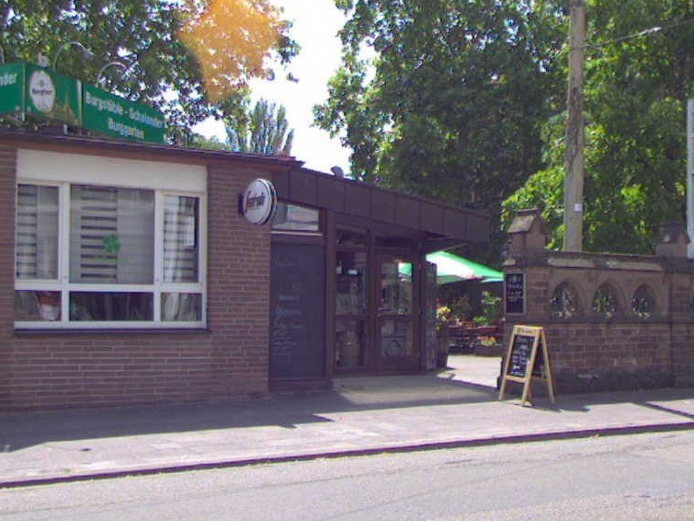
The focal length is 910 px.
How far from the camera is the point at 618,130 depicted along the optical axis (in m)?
18.9

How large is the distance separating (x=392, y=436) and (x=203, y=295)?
160 inches

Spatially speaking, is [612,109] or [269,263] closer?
[269,263]

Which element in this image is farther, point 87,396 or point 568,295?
point 568,295

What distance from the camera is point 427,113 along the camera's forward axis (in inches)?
1564

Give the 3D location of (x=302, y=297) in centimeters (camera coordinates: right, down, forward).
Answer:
(-70, 55, 1404)

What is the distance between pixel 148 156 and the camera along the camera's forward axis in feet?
41.0

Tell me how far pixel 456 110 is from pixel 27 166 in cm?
3056

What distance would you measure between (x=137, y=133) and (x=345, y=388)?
182 inches

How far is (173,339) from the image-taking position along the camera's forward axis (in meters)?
12.4

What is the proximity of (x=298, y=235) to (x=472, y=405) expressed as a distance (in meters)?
3.67

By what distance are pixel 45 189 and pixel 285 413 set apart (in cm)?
435

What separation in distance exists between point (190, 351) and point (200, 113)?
18876 mm

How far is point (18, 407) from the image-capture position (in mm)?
10978

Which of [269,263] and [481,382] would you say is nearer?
[269,263]

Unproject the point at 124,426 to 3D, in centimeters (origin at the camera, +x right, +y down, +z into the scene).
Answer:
(-250, 179, 997)

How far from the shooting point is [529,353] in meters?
13.8

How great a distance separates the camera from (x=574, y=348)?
49.9ft

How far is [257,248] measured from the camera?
519 inches

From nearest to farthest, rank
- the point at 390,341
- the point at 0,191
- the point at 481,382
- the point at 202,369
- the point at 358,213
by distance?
the point at 0,191 → the point at 202,369 → the point at 481,382 → the point at 358,213 → the point at 390,341

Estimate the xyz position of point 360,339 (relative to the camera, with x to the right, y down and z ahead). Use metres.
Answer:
(0.22, 1.34, 15.92)

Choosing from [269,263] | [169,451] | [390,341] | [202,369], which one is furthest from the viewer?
[390,341]

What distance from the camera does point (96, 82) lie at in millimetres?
12645
